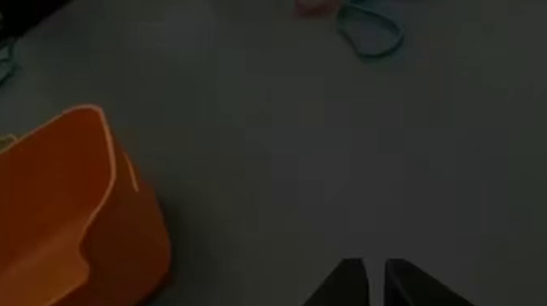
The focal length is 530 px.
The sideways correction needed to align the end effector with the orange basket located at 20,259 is 7.4 inches left.
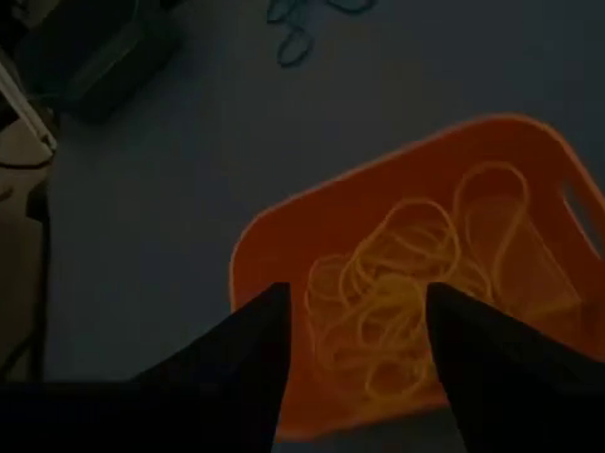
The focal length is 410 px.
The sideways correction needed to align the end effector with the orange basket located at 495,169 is 2.7 inches right.
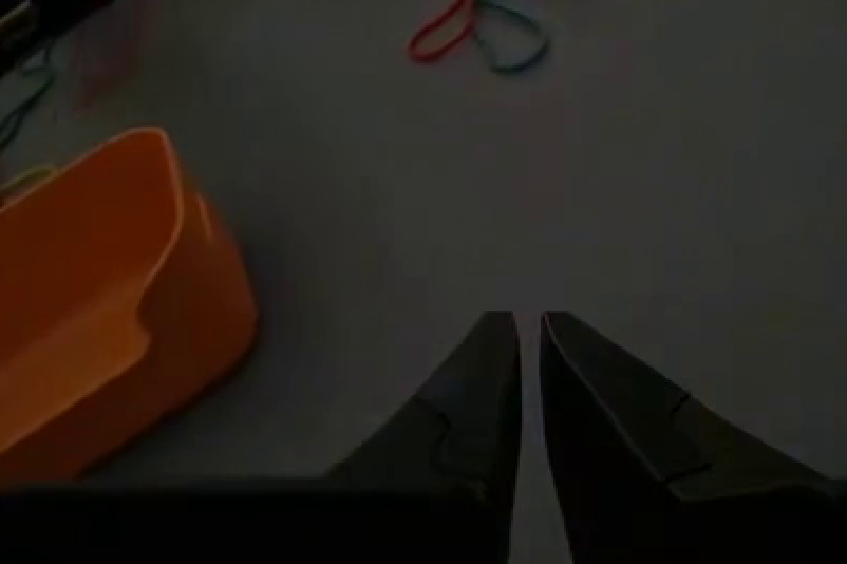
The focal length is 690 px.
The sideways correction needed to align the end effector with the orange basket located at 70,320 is 7.4 inches left.
